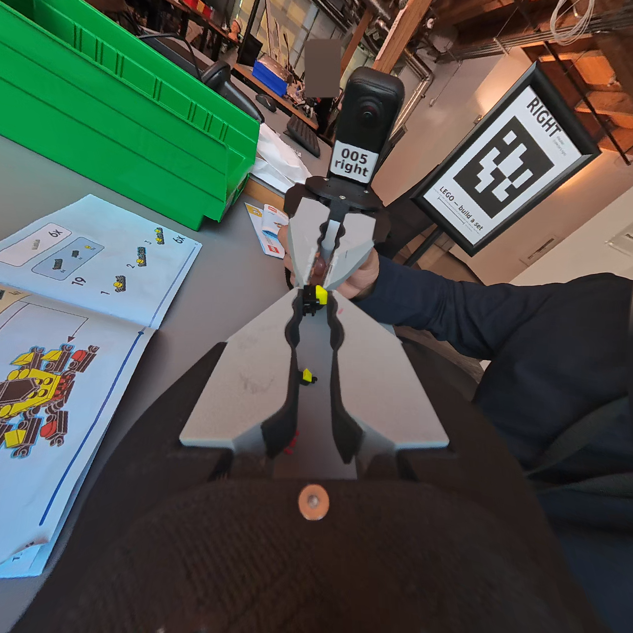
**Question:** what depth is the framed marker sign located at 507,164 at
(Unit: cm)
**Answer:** 60.7

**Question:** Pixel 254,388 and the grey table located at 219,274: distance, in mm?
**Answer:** 222

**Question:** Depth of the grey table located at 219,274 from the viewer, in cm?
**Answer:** 27.4

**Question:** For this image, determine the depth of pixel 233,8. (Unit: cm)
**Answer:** 476.9

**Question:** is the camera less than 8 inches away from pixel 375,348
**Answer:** yep

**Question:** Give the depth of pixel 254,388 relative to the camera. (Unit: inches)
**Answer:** 3.1

